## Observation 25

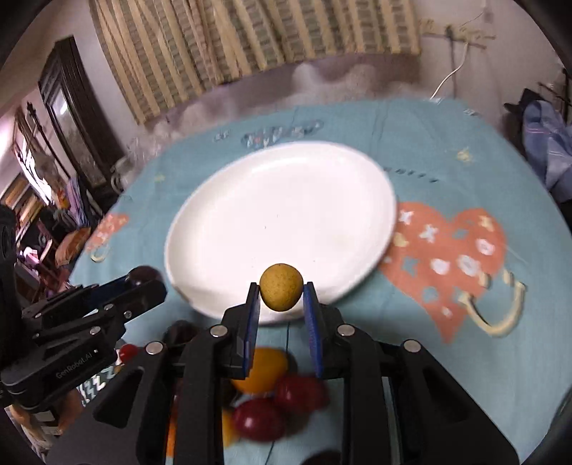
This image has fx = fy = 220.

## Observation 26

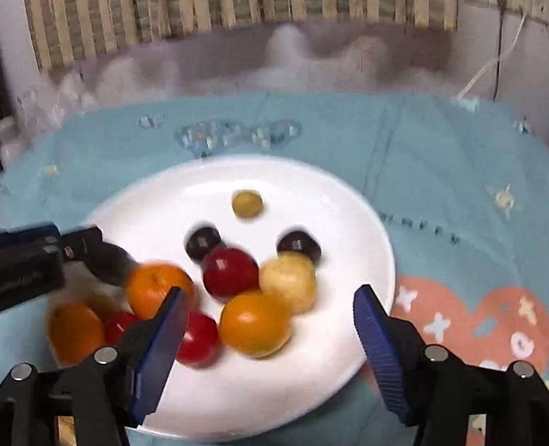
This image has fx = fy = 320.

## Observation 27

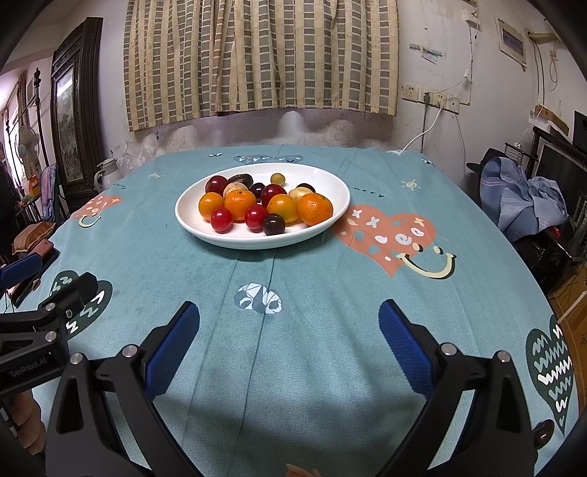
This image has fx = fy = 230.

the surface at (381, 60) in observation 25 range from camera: 625 mm
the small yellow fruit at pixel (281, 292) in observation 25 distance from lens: 116 mm
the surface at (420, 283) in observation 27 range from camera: 202 mm
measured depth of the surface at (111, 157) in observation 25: 1091 mm
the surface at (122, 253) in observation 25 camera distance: 311 mm
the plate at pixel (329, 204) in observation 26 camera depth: 259 mm
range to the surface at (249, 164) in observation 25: 312 mm
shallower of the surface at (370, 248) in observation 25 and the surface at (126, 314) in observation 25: the surface at (126, 314) in observation 25
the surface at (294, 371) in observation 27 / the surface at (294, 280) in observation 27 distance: 95 mm
